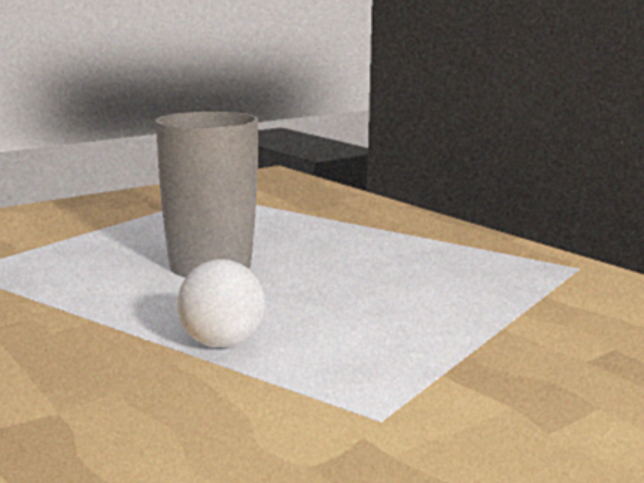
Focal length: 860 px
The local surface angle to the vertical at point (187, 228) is 4°.
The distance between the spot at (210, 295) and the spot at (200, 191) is 7 in.
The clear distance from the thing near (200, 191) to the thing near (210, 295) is 4 in.
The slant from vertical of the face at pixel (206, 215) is 3°.
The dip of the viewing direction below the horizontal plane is 17°.
